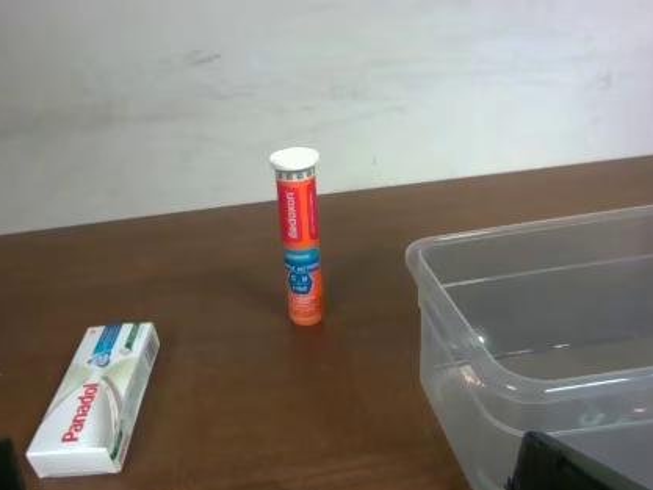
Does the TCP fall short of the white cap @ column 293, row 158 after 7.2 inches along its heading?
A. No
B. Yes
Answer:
B
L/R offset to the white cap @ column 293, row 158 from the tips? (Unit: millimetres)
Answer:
Right by 14 millimetres.
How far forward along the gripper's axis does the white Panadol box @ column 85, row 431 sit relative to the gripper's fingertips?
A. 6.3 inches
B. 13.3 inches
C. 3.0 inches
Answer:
A
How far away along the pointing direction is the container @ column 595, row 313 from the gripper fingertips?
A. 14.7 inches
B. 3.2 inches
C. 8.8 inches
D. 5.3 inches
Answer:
C
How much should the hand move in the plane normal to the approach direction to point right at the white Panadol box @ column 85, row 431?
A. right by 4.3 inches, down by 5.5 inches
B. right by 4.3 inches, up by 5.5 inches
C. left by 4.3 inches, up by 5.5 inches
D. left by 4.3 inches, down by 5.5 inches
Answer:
D
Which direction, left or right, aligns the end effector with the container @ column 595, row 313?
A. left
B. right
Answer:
B
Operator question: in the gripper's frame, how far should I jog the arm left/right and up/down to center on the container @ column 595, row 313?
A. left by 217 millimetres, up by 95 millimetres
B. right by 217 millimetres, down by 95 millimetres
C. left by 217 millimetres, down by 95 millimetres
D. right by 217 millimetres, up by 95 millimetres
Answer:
B
